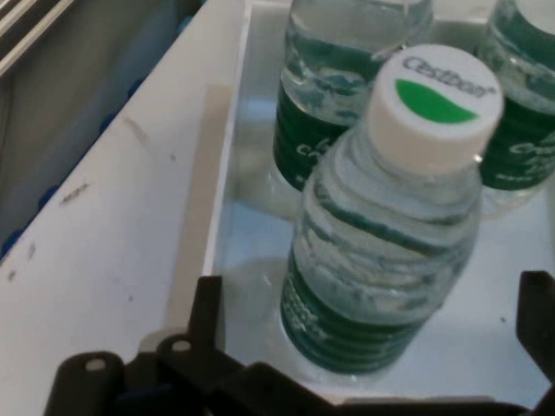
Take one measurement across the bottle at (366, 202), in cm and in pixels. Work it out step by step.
Physical span ~ 5.6 cm
Edge pixels: (305, 187), (476, 230)
Span in the image = sqrt((476 - 305)**2 + (230 - 187)**2) = 176 px
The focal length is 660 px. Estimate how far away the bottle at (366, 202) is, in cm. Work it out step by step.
Depth = focal length * physical span / span in the image = 660 * 5.6 / 176 = 21.0 cm
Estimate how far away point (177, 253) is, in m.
0.355
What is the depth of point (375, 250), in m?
0.204
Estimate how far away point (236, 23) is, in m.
0.454
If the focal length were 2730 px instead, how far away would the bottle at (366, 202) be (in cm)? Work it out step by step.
Depth = focal length * physical span / span in the image = 2730 * 5.6 / 176 = 86.9 cm
